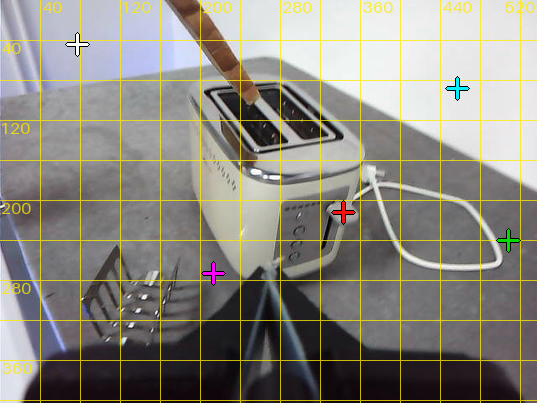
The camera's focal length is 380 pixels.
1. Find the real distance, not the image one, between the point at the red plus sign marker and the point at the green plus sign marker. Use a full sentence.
Measured in 3D, the distance from the point at the red plus sign marker to the point at the green plus sign marker is 35.7 centimeters.
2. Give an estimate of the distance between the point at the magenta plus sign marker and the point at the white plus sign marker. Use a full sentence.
The actual distance between the point at the magenta plus sign marker and the point at the white plus sign marker is close to 124.8 centimeters.
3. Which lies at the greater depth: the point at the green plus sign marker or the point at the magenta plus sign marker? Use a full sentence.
Of the point at the green plus sign marker and the point at the magenta plus sign marker, the one with the larger depth is the point at the green plus sign marker.
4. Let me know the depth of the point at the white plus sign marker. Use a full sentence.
From the look of it, the point at the white plus sign marker is 135.3 centimeters from the camera.
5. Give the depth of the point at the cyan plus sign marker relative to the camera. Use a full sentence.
The range from the camera to the point at the cyan plus sign marker is 76.1 centimeters.
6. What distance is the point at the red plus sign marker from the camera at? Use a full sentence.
From where the picture was taken, the point at the red plus sign marker is about 39.5 centimeters away.
